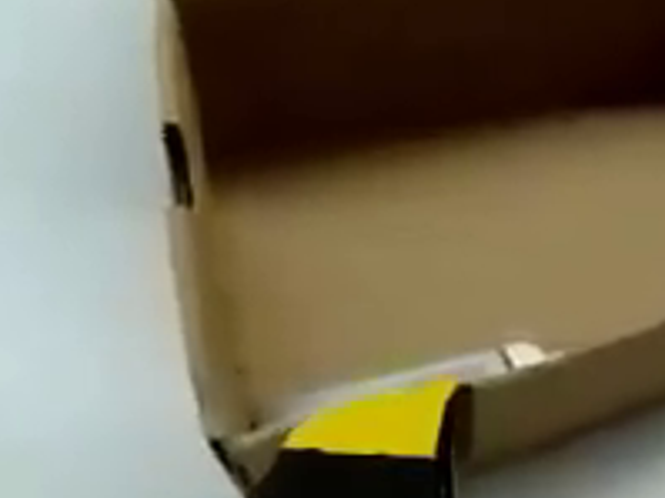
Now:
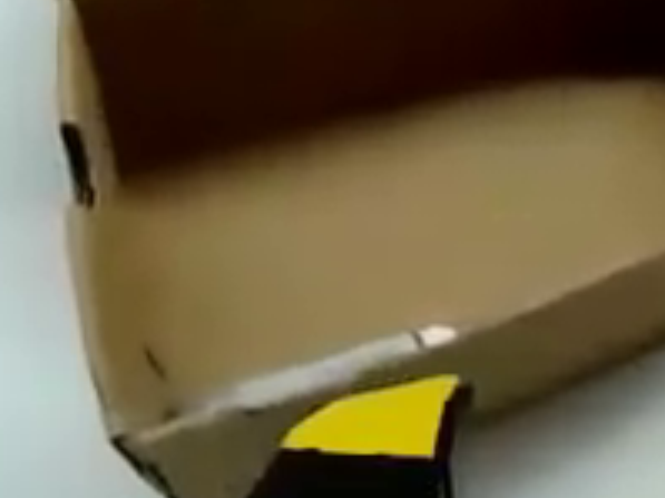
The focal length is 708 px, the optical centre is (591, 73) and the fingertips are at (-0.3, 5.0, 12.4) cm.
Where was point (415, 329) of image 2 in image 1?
[502, 347]
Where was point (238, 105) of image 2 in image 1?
[331, 115]
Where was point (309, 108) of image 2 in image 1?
[399, 122]
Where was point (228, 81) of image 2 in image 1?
[323, 91]
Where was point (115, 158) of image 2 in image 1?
[207, 161]
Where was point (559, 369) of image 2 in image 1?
[635, 393]
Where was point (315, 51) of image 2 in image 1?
[410, 67]
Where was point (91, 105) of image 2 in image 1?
[189, 106]
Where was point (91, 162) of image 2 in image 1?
[191, 163]
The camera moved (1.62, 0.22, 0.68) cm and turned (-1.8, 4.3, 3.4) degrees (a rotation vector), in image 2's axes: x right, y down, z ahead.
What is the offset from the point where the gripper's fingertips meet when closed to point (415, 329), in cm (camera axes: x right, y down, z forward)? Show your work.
In image 1: (502, 347)
Lens distortion: too large to triangulate
Depth ≈ 22.8 cm
Right of the camera ≈ -6.1 cm
Down from the camera ≈ 8.8 cm
From the fingertips = (right, down, depth) − fingertips = (-6.1, 8.8, 22.8) − (-0.3, 5.0, 12.4) = (-5.8, 3.8, 10.4) cm
Would closing now pinch that exact spot? no
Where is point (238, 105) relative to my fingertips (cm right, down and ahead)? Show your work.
In image 1: (331, 115)
Lens distortion: too large to triangulate
Depth ≈ 25.7 cm
Right of the camera ≈ -14.0 cm
Down from the camera ≈ 1.3 cm
From the fingertips = (right, down, depth) − fingertips = (-14.0, 1.3, 25.7) − (-0.3, 5.0, 12.4) = (-13.7, -3.7, 13.3) cm
Would closing now pinch that exact spot? no
